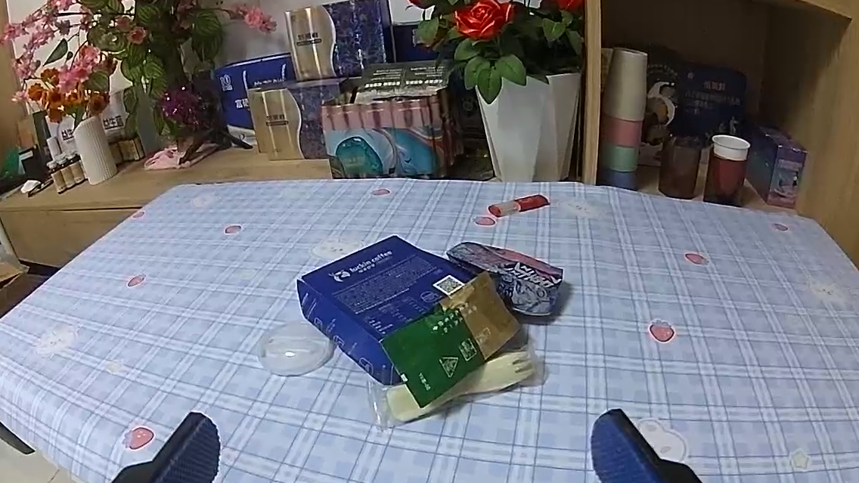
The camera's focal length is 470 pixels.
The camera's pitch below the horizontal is 29°.
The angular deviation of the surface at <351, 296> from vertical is 86°.
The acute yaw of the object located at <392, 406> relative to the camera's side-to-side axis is 11°.
